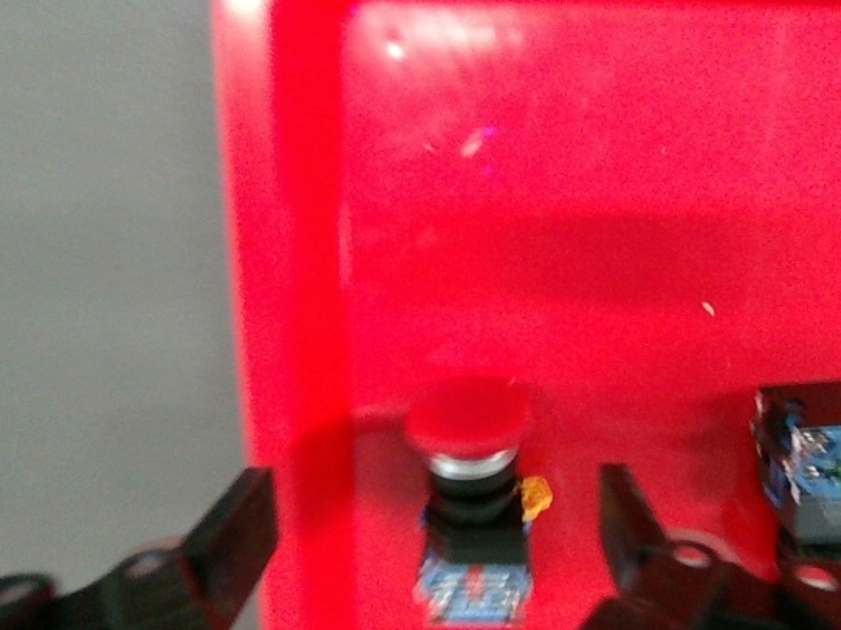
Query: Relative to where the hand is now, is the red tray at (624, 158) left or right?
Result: Right.
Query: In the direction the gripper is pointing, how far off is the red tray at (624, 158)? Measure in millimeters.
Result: 22 millimeters.
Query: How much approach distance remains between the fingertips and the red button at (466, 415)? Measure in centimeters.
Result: 3.2 centimeters.
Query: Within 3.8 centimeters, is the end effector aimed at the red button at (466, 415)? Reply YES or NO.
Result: YES.
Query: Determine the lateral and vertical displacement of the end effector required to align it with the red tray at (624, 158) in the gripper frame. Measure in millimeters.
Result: Right: 54 millimeters, up: 97 millimeters.
